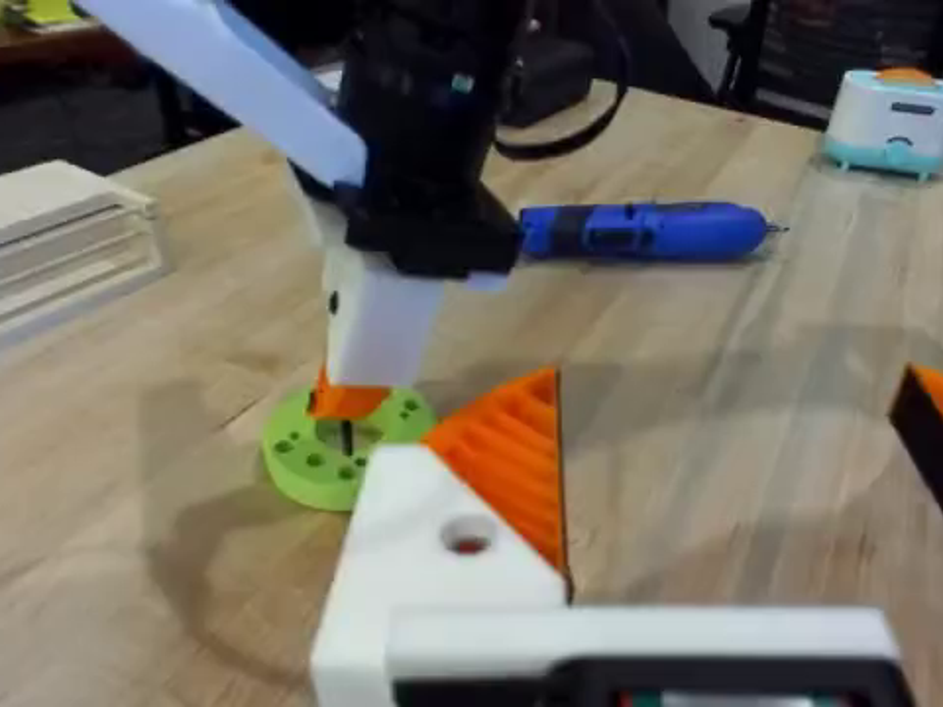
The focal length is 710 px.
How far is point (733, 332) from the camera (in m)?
0.512
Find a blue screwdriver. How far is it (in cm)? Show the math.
Position in the image: (694, 232)
Edges: (649, 203), (649, 258)
Size in pixels = 258 - 203 = 55 px
Actual size ≈ 4.3 cm
Distance = focal length · actual size / size in pixels = 710 · 4.3 / 55 = 55.5 cm
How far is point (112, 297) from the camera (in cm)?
47.6
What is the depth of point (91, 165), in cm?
253.0
